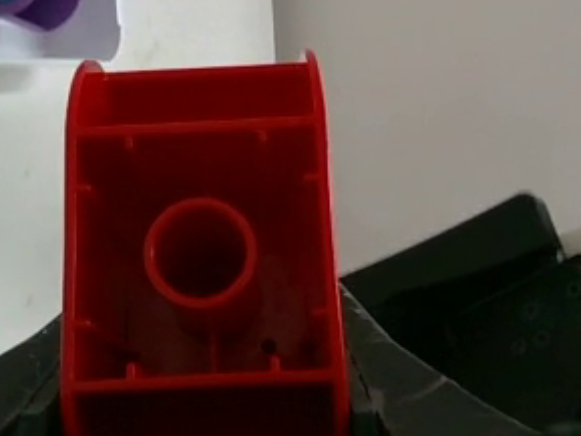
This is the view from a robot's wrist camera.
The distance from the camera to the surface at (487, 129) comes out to 30.8 inches.
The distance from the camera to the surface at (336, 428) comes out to 3.8 inches.
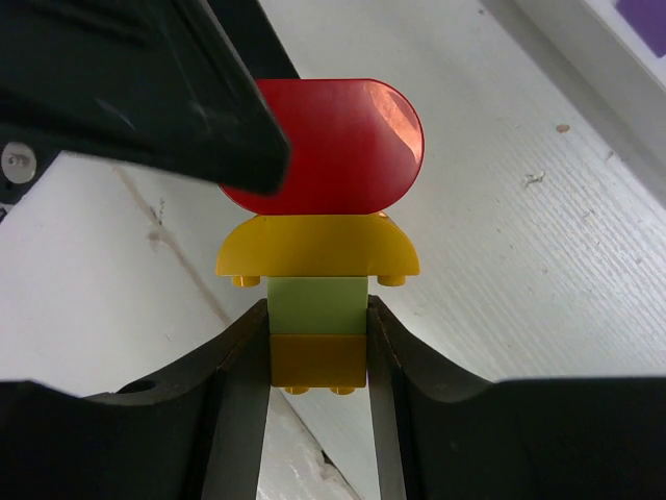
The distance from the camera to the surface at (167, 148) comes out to 3.1 inches.
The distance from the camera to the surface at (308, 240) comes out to 4.9 inches.
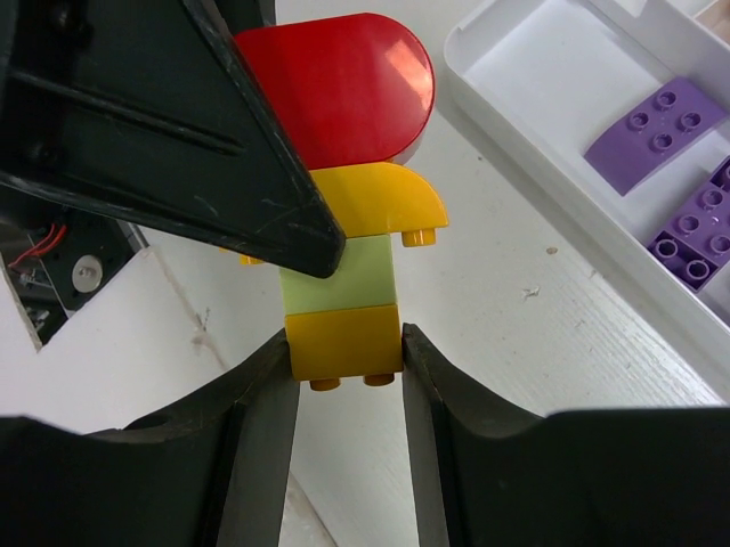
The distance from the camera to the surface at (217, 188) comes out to 4.1 inches.
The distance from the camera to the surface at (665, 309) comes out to 9.1 inches.
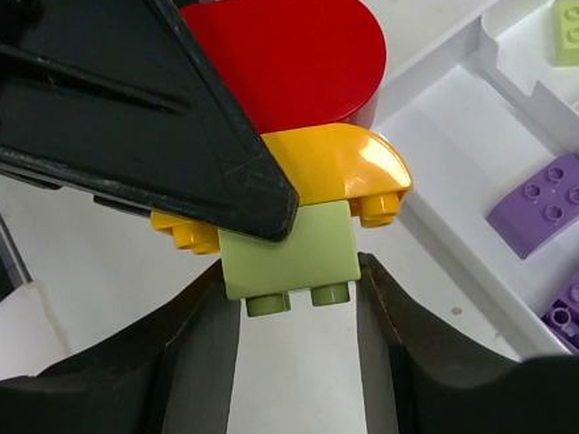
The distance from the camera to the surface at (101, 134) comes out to 4.7 inches.
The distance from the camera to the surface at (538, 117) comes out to 12.0 inches.
